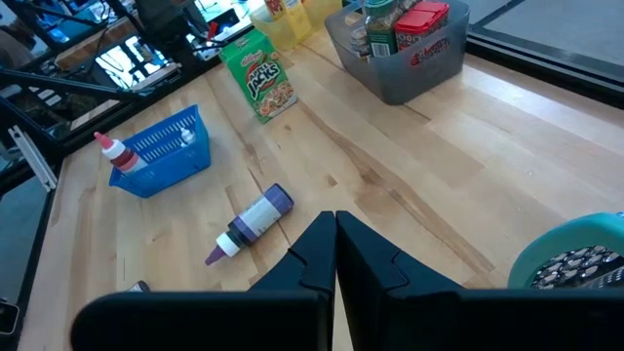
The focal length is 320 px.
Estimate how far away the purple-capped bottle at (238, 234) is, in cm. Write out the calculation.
Physical span: about 12.1 cm
Opposite edges: (206, 264), (286, 192)
Apparent span = sqrt((286 - 206)^2 + (264 - 192)^2) = 108 px
Distance from the camera = focal length * physical span / apparent span = 320 * 12.1 / 108 = 35.9 cm
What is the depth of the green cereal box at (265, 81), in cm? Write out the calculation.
Physical span: about 12.5 cm
Opposite edges: (238, 39), (283, 109)
Apparent span = sqrt((283 - 238)^2 + (109 - 39)^2) = 83 px
Distance from the camera = focal length * physical span / apparent span = 320 * 12.5 / 83 = 48.2 cm
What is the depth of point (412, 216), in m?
0.324
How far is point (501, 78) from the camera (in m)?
0.404
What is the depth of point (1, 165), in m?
0.711
